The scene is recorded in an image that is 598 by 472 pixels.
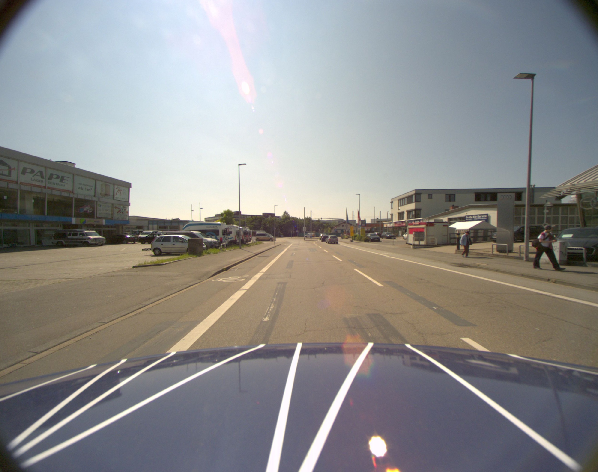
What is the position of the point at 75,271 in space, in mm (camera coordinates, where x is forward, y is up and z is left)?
(10715, -1675, 11469)

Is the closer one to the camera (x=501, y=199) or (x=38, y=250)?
(x=501, y=199)

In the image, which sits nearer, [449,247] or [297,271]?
[297,271]

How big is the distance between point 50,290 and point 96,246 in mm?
28860

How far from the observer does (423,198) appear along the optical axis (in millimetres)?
46227

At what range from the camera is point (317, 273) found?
29.6 feet

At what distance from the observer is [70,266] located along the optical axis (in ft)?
40.9

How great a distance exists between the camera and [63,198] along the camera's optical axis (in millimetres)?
29680

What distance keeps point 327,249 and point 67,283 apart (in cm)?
1902

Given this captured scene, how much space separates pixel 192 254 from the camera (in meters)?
14.2

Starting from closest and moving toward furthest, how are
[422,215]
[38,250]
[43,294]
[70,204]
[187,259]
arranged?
[43,294] → [187,259] → [38,250] → [70,204] → [422,215]

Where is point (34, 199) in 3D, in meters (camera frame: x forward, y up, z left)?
(26.43, 4.93, 33.42)

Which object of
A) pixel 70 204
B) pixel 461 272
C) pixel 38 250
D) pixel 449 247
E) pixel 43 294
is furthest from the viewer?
pixel 70 204

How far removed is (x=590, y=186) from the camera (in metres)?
13.8

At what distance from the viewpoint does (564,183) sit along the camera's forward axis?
16.1 meters

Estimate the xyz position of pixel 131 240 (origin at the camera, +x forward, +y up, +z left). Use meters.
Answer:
(32.88, -0.30, 26.41)

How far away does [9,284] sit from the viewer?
25.9ft

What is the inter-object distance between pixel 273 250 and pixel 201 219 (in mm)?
36310

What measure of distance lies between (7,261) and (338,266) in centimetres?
2265

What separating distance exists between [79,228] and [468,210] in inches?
2331

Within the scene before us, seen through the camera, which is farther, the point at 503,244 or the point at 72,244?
the point at 72,244

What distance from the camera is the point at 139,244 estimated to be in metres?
30.9

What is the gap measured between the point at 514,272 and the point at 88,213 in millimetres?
46487
